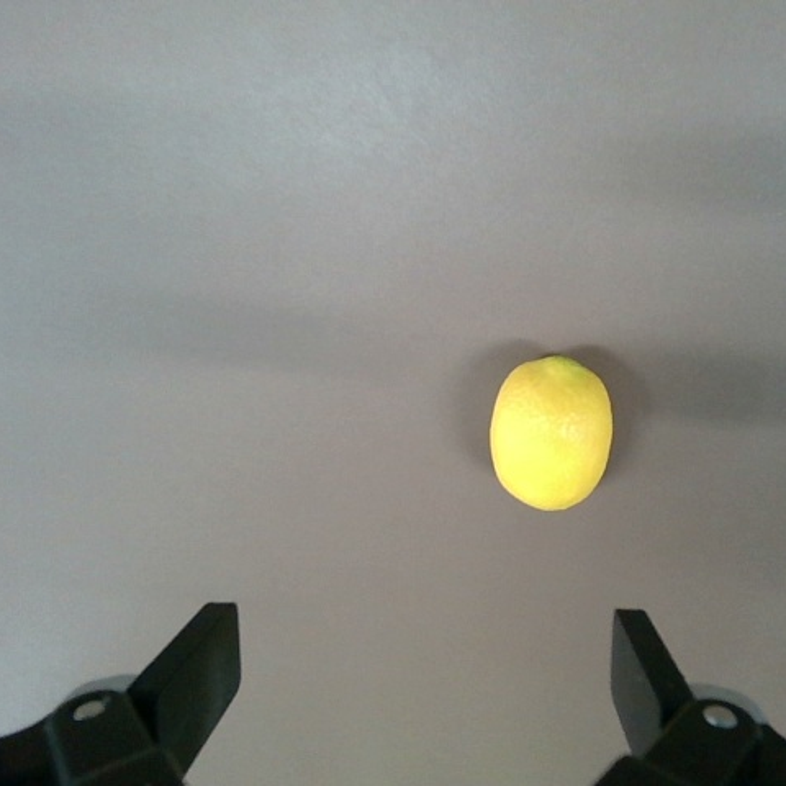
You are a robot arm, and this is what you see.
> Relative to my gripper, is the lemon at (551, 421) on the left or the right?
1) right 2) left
1) right
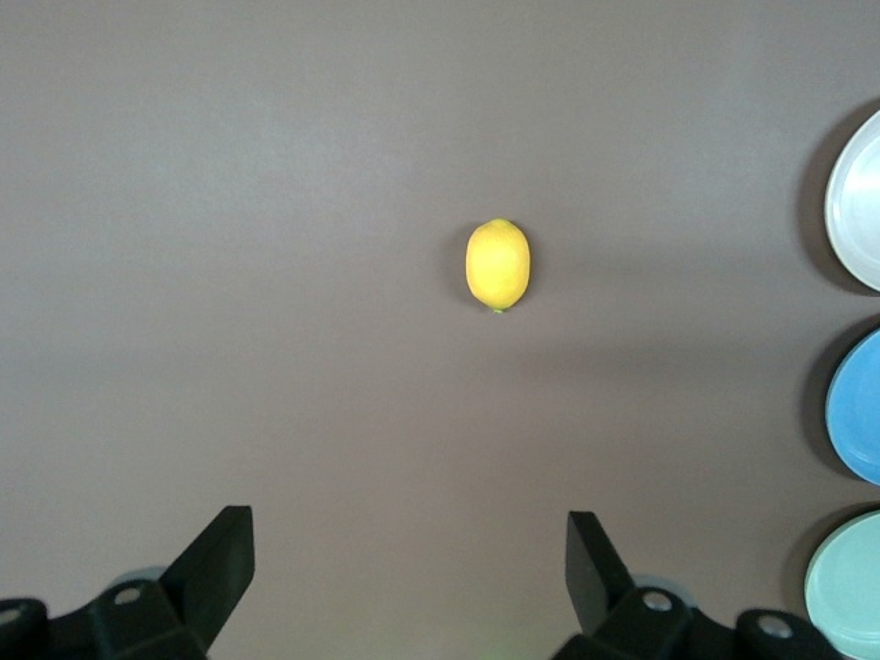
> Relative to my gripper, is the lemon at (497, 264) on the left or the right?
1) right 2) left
1) right
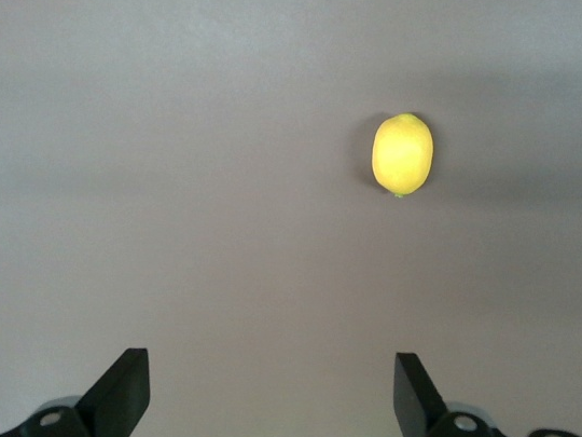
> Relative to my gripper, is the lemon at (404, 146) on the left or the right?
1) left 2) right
2) right
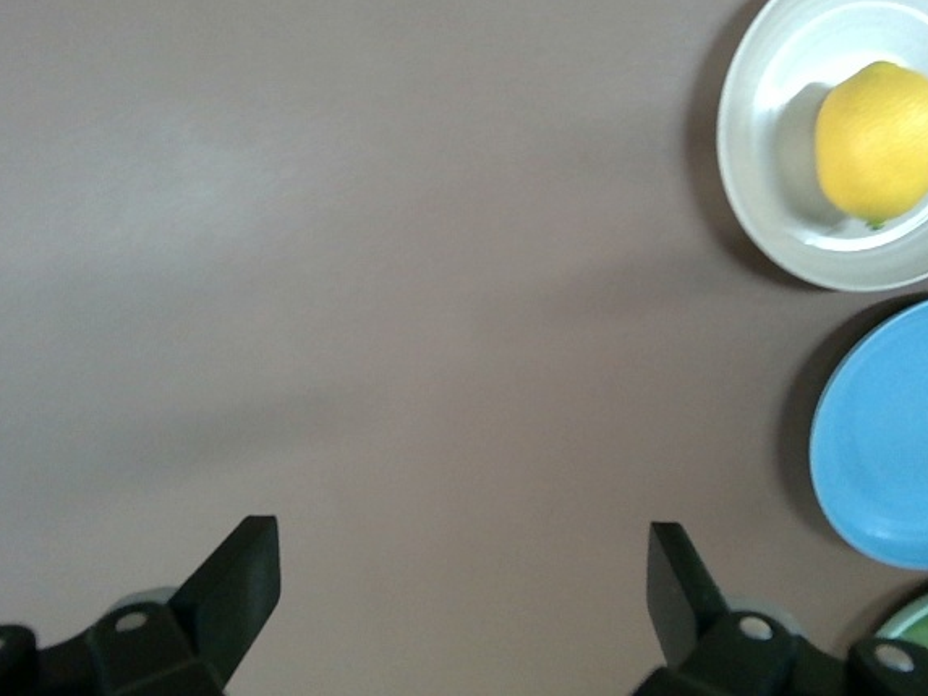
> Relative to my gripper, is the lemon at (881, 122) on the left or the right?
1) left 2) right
2) right
